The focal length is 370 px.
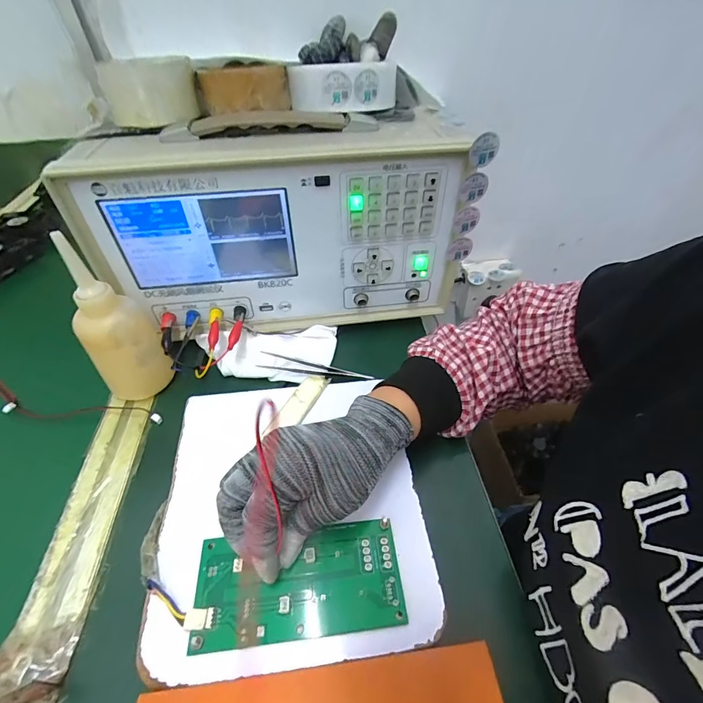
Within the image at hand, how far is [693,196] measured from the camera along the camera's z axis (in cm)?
54.7

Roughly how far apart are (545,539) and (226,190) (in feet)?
1.162

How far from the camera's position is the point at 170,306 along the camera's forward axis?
1.280 ft

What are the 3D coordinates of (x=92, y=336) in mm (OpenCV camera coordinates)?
(-224, -13, 321)

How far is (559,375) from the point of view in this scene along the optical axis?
310 mm

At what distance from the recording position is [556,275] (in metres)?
0.666

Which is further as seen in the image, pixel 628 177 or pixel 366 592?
pixel 628 177

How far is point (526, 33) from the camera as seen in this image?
43.5 centimetres

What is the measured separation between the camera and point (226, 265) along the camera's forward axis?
0.369 m

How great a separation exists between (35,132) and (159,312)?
0.916 feet

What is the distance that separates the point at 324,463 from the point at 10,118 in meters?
0.535

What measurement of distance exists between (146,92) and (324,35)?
17.5 centimetres

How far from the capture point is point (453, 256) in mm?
382

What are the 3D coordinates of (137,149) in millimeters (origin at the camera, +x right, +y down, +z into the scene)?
(-184, -173, 319)

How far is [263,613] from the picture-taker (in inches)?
9.33

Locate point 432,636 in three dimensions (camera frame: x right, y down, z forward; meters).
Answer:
(0.050, 0.177, 0.231)

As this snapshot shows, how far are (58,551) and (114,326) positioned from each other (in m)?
0.178

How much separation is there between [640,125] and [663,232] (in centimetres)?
20.1

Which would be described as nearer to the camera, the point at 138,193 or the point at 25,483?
the point at 138,193

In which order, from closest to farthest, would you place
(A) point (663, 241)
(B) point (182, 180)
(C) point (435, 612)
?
(C) point (435, 612) → (B) point (182, 180) → (A) point (663, 241)

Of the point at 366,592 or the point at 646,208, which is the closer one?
the point at 366,592

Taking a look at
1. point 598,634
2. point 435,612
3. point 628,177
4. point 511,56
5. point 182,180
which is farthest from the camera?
point 628,177

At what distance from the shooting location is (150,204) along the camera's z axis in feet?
1.045
